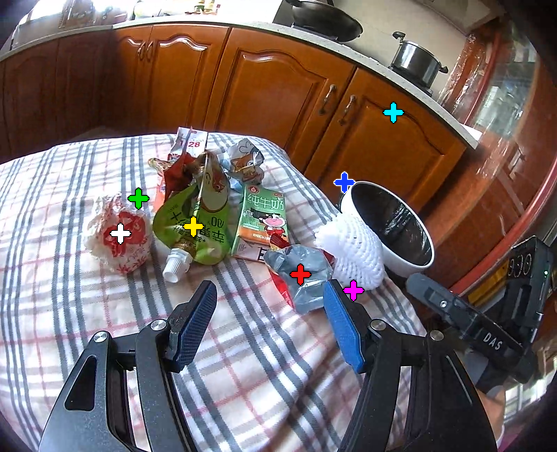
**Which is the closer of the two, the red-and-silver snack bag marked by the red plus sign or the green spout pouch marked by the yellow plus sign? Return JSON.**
{"answer": "red-and-silver snack bag"}

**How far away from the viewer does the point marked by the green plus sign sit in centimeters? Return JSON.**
{"answer_cm": 21.0}

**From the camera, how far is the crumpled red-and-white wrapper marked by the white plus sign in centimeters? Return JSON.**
{"answer_cm": 13.4}

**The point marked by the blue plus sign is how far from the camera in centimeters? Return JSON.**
{"answer_cm": 72.5}

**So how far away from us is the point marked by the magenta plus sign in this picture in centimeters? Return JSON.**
{"answer_cm": 21.3}

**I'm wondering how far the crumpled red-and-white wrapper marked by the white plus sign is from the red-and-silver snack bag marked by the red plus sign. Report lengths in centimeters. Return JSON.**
{"answer_cm": 14.0}

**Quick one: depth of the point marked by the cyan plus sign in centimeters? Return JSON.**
{"answer_cm": 51.2}

